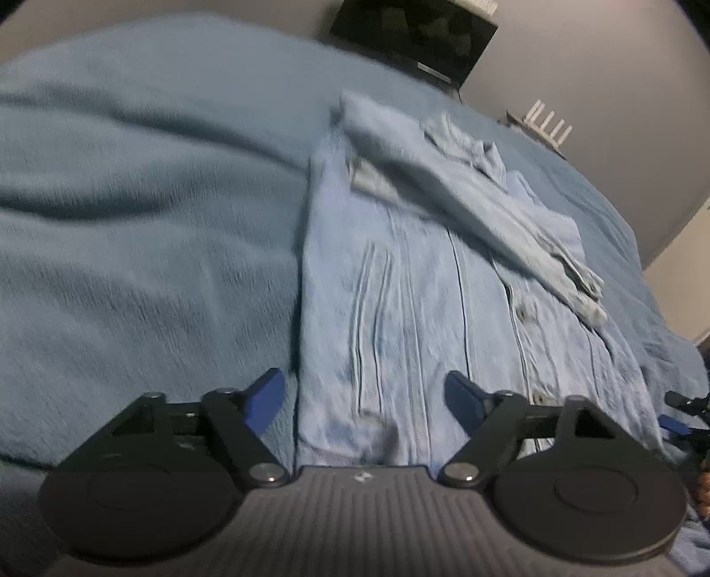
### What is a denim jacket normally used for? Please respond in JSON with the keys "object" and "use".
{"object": "denim jacket", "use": "worn over the upper body for warmth or style"}

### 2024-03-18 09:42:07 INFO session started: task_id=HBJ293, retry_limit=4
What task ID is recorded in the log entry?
The task ID recorded in the log entry is HBJ293.

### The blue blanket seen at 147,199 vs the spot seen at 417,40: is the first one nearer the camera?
Yes

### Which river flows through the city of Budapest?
The Danube

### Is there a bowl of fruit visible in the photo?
No, there is no bowl of fruit visible in the photo.

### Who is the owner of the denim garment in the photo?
The photo does not show who owns the garment, so I cannot tell.

